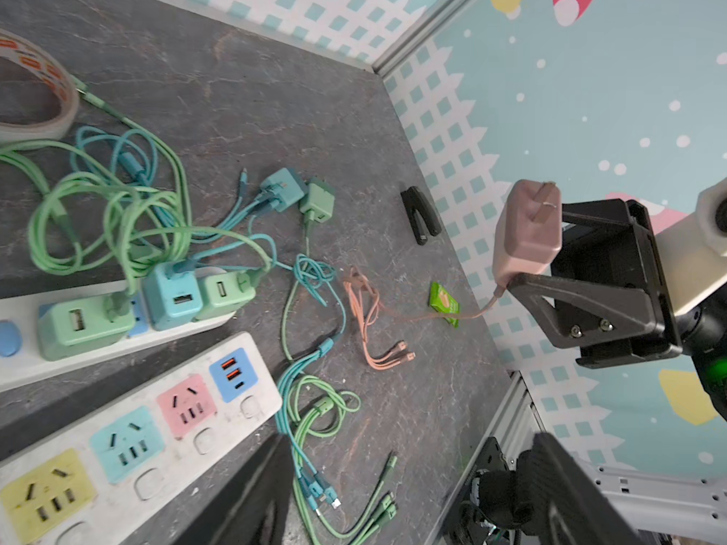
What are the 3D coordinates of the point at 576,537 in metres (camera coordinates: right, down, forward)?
(0.042, 0.048, 0.069)

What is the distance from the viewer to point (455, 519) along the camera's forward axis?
0.504 metres

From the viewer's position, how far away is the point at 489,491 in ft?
1.686

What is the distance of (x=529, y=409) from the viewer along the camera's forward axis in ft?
2.509

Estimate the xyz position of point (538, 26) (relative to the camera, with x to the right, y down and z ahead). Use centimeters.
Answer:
(33.7, -44.3, 63.6)

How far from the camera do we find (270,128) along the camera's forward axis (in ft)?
1.678

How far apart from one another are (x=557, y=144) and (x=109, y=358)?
0.730 meters

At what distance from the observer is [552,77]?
638 mm

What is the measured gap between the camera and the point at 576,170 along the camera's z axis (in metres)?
0.643

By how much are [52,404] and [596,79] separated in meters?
0.819

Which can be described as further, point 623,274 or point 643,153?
point 643,153

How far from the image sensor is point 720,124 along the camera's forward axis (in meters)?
0.503

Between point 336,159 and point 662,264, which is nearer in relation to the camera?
point 662,264

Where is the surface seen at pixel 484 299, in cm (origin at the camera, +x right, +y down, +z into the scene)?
(28.1, 5.5, 80.8)

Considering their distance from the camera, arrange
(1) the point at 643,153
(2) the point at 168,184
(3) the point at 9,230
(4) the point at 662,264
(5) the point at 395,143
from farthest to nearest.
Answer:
(5) the point at 395,143
(1) the point at 643,153
(2) the point at 168,184
(3) the point at 9,230
(4) the point at 662,264

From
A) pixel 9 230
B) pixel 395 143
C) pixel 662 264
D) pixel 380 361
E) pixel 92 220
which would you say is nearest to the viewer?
pixel 662 264

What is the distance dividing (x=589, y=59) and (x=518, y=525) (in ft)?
2.349

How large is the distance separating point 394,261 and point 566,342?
39.2cm

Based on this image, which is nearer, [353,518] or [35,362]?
[35,362]

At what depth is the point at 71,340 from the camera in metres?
0.240

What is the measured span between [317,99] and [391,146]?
0.608 ft

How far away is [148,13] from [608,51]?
2.298 feet

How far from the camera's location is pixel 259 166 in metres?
0.475
